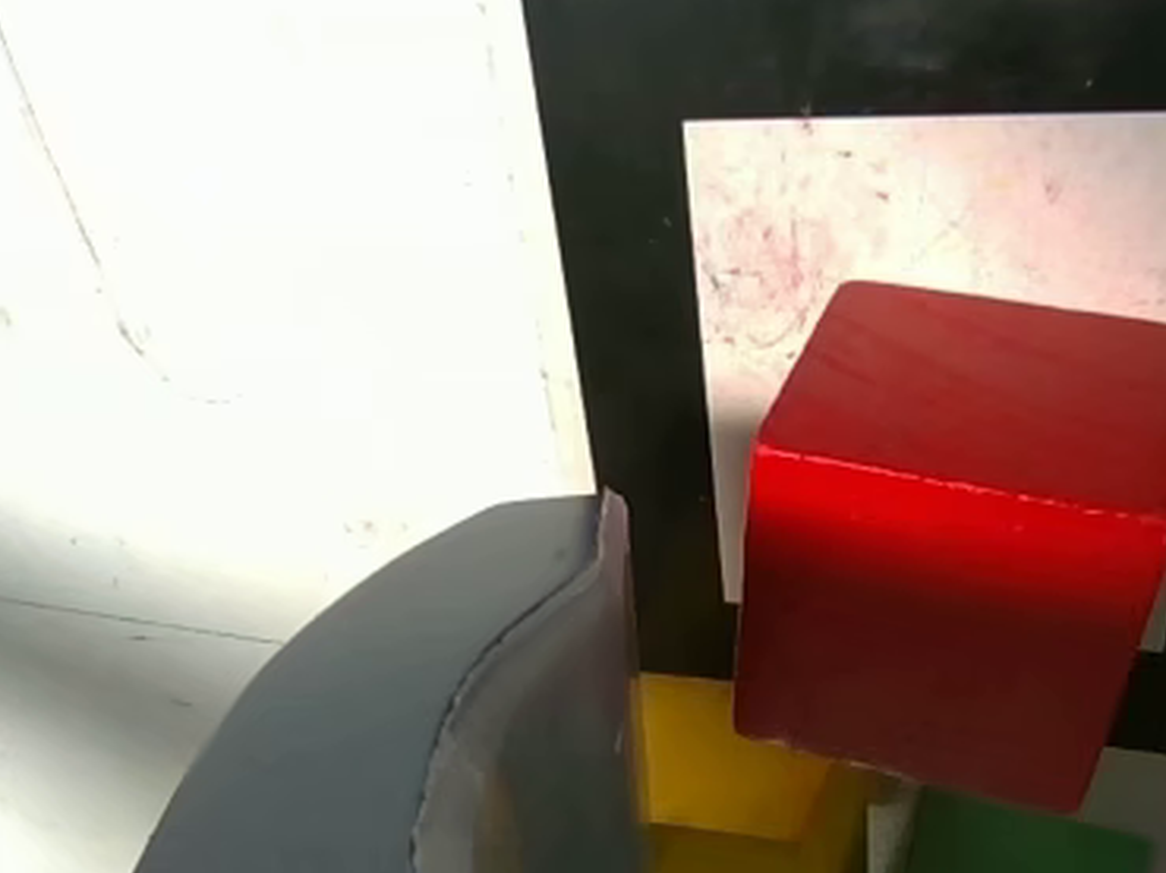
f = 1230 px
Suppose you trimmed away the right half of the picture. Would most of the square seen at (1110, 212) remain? no
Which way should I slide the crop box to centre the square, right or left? right
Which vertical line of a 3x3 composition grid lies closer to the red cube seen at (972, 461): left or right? right
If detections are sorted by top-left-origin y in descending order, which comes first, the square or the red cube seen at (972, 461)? the red cube
